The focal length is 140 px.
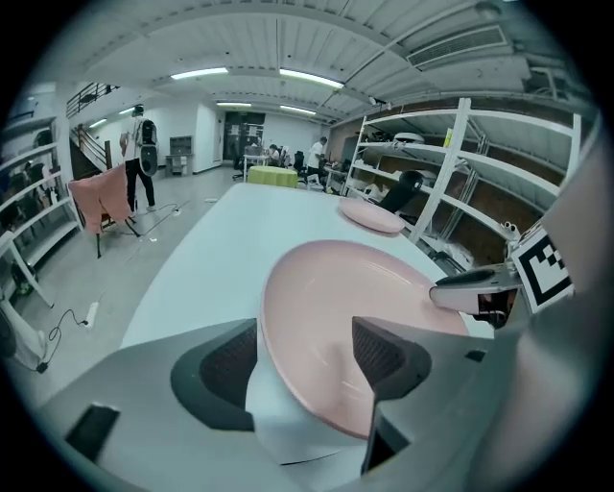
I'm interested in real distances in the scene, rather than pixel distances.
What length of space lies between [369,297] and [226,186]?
397.8 centimetres

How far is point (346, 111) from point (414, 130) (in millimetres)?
3754

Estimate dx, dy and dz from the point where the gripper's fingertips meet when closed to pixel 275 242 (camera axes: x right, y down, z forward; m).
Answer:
(-0.066, -0.058, 0.169)

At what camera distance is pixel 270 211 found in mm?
397

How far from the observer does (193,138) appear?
3.343m

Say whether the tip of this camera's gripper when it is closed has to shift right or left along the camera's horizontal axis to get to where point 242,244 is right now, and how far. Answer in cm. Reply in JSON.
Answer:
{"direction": "left", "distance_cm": 12.4}

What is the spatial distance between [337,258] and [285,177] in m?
1.591

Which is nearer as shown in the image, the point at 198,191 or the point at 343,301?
the point at 343,301

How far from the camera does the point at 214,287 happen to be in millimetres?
168

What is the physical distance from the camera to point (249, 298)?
0.556ft

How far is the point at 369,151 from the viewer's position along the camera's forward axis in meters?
2.829

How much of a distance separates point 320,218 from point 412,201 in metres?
2.318

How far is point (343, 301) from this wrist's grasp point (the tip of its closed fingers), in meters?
0.091

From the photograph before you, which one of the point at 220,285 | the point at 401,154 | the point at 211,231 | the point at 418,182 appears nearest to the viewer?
the point at 220,285

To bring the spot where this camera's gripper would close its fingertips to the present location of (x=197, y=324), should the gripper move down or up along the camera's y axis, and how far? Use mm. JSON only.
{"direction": "down", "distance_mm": 32}

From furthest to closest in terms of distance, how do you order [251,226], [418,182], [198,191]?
[198,191] → [418,182] → [251,226]

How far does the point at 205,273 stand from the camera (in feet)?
0.598

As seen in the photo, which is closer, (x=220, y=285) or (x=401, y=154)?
(x=220, y=285)

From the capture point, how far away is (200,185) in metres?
3.035

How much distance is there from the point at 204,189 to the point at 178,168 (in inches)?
93.37

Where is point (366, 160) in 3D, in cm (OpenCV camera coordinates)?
(143.3, -196.8, 298.0)

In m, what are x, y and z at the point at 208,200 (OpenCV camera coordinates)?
(-1.796, -0.826, 2.339)

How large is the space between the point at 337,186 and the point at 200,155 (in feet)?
16.523

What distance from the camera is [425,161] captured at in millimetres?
1641

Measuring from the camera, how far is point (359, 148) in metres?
2.546

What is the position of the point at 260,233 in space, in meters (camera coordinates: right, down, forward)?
(-0.095, -0.025, 0.297)

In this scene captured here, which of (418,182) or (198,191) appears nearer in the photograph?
(418,182)
